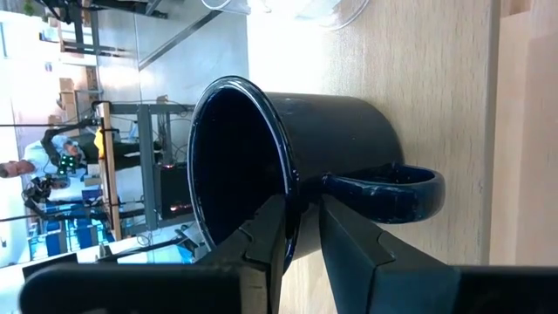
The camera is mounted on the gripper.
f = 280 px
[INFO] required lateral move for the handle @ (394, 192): right
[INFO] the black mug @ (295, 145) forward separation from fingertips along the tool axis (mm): 12
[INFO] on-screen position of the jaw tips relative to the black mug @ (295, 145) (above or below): below
